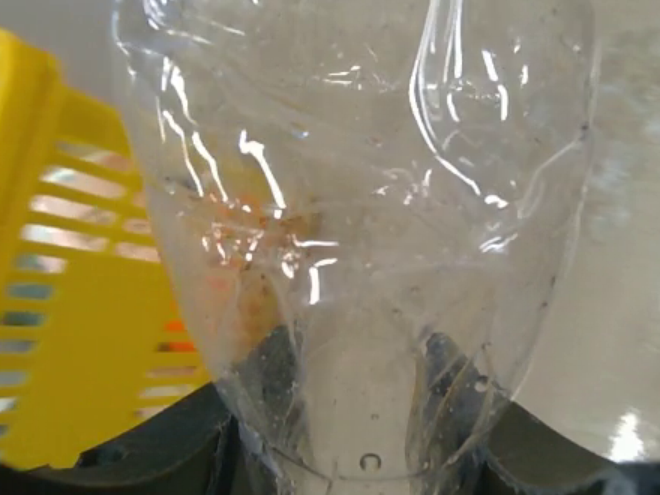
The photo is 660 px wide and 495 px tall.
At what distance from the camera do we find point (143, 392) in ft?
1.287

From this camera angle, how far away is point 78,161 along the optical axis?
0.997ft

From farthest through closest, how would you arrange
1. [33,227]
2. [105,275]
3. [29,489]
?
[105,275] → [33,227] → [29,489]

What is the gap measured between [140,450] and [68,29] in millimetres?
619

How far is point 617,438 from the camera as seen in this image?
0.295 meters

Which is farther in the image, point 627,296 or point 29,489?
point 627,296

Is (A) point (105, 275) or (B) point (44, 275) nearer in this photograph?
(B) point (44, 275)

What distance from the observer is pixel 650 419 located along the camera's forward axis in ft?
0.936

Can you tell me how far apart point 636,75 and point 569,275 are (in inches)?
4.73

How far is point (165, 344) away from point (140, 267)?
0.205 ft

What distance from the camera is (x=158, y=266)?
0.364 metres

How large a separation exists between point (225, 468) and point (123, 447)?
0.013m

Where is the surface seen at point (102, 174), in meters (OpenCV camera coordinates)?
(-0.117, -0.038, 0.317)

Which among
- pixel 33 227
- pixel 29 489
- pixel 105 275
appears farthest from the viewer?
pixel 105 275

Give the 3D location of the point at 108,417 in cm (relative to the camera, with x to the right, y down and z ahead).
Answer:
(-13.6, 10.6, 37.9)

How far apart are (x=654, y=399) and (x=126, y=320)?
30.0 centimetres

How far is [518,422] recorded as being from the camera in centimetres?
8.7

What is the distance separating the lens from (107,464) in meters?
0.071

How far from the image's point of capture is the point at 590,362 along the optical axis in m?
0.310

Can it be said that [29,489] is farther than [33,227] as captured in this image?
No

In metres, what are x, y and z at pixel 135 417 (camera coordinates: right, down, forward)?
(-0.126, 0.111, 0.396)

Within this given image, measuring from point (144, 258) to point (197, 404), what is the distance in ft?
0.898

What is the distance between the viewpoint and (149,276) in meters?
0.363
